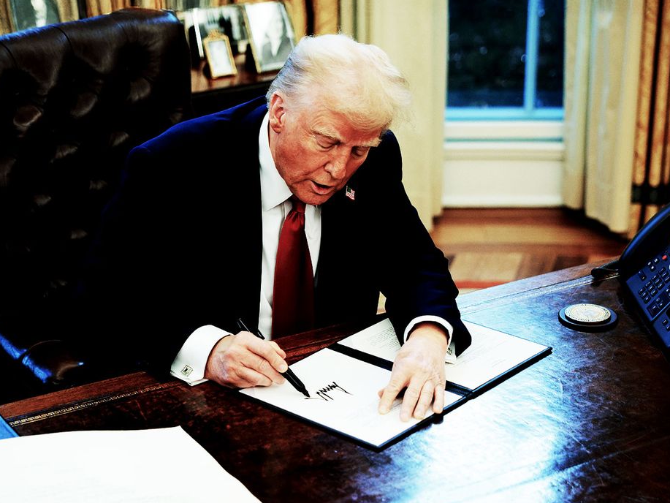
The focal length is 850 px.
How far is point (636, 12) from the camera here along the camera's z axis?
3.69 m

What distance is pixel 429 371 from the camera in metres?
1.31

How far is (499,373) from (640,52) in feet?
9.34

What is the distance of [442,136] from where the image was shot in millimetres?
4201

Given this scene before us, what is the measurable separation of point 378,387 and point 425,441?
6.7 inches

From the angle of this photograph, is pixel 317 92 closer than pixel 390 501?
No

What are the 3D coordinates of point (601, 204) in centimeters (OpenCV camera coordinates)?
(125, -22, 405)

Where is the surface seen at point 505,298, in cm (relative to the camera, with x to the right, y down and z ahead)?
(33, 9, 168)

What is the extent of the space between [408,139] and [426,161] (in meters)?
0.15

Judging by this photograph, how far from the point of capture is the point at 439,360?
1.37m

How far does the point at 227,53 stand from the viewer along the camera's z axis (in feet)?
10.2

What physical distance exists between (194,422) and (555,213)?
341cm

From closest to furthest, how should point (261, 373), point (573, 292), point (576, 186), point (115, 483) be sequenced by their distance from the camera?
point (115, 483), point (261, 373), point (573, 292), point (576, 186)

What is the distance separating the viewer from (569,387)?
1.32 m

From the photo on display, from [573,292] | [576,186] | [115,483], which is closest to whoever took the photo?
[115,483]

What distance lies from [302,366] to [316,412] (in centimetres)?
16

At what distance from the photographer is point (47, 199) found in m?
1.93

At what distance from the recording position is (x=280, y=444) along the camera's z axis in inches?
45.8

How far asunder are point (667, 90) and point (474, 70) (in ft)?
3.45

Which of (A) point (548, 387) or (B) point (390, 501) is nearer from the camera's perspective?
(B) point (390, 501)

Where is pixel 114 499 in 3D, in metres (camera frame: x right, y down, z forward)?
(-0.26, 0.29, 1.00)

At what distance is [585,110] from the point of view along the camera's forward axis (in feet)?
13.4

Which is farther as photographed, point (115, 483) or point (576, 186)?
point (576, 186)
